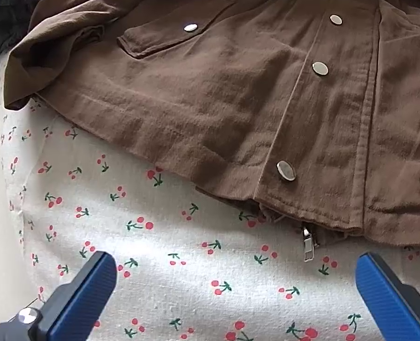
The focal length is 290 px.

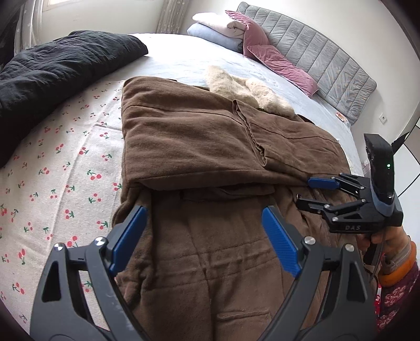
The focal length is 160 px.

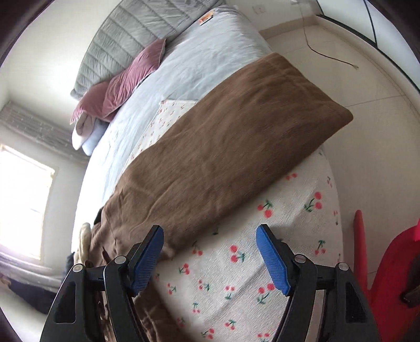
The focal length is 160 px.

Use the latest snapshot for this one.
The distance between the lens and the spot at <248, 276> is 10.5 cm.
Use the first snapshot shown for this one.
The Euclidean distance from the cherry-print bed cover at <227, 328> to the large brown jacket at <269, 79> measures 16.5 cm.
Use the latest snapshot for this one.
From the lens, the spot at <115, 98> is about 91.6 cm away.
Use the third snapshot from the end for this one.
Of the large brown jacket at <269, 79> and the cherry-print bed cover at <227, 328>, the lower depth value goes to the cherry-print bed cover.
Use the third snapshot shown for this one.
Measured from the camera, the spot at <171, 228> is 14.7 cm away.
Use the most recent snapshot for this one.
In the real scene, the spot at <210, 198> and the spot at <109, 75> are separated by 158.3 cm, point to point.
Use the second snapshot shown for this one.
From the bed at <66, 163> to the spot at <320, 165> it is 39.7 cm.
